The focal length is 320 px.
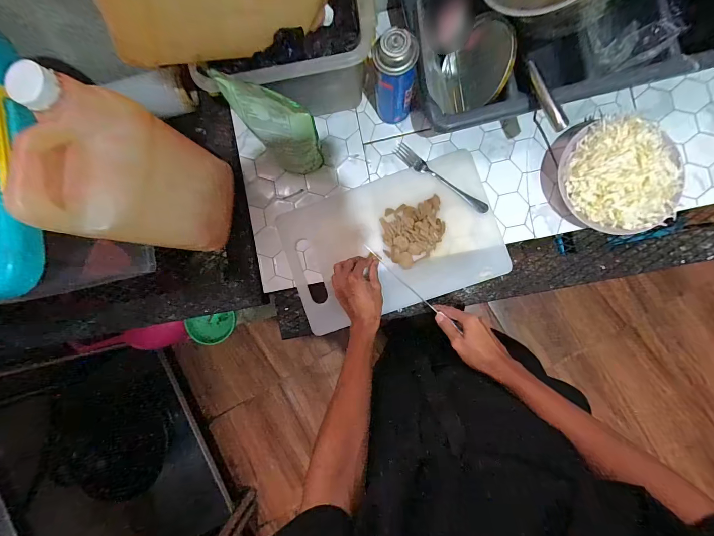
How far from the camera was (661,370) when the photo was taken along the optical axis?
1.269m

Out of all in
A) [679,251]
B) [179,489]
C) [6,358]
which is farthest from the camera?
[179,489]

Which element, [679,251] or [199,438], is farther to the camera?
[199,438]

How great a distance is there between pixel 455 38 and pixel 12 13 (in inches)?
28.37

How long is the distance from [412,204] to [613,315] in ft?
3.836

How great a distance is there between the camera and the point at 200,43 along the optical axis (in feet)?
1.385

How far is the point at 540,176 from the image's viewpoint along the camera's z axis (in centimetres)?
59.7

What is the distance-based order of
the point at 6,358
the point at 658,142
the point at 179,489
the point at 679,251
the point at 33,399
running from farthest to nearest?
the point at 179,489, the point at 33,399, the point at 6,358, the point at 679,251, the point at 658,142

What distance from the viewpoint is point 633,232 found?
539 mm

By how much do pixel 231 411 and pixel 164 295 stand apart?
975 mm

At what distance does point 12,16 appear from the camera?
20.03 inches

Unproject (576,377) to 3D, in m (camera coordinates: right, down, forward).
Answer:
(0.880, 0.439, 1.282)

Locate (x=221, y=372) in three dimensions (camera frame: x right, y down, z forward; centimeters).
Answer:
(-60.4, 46.5, 141.7)

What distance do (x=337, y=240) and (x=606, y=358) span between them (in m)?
1.297

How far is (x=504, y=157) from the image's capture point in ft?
1.982

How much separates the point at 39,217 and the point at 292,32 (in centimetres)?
39.4

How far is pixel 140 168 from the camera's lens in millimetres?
415

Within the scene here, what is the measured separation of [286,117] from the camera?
0.474 m

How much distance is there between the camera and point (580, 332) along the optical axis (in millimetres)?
1287

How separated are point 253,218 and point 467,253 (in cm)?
42.5

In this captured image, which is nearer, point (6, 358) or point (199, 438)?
point (6, 358)

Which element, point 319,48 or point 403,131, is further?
point 403,131

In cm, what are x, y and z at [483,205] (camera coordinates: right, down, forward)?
(23.7, -11.8, 59.8)
